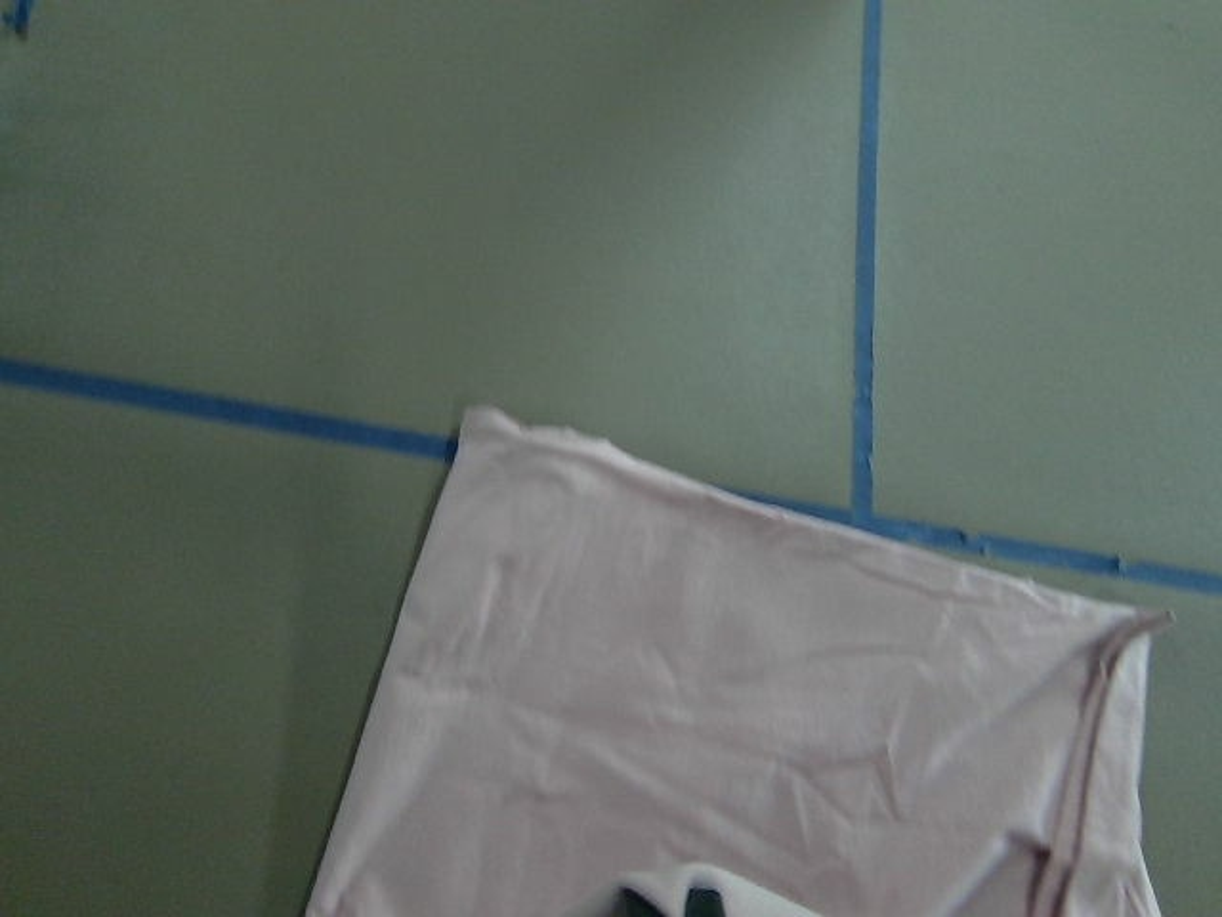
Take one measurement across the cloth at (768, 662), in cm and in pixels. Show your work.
Actual span ≈ 32.9 cm
Edges: (386, 662), (1146, 662)
Span in pixels = 1146 - 386 = 760 px
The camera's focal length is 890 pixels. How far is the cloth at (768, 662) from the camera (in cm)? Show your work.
Depth = focal length · actual span / span in pixels = 890 · 32.9 / 760 = 38.5 cm
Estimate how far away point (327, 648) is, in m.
0.34
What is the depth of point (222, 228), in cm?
37.8
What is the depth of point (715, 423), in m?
0.39
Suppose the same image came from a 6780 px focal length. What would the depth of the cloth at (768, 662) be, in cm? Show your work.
Depth = focal length · actual span / span in pixels = 6780 · 32.9 / 760 = 293.5 cm
